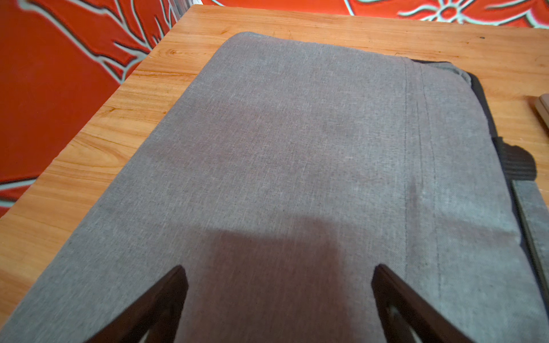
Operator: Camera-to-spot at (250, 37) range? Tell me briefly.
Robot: Estimated at 26.3 cm.
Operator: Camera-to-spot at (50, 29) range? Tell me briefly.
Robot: Estimated at 21.5 cm.
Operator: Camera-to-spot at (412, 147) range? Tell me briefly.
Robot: Estimated at 15.6 cm.
